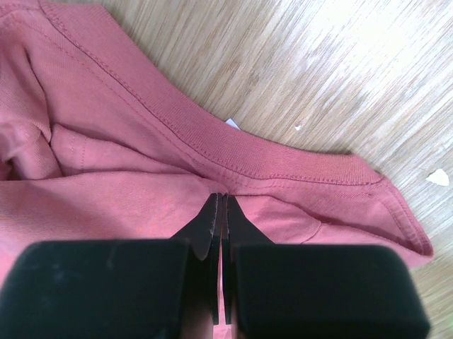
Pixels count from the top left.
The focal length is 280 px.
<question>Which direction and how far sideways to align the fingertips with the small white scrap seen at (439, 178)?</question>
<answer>right by 12.7 centimeters</answer>
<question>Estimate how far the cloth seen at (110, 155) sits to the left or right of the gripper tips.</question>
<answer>left by 6.4 centimeters</answer>
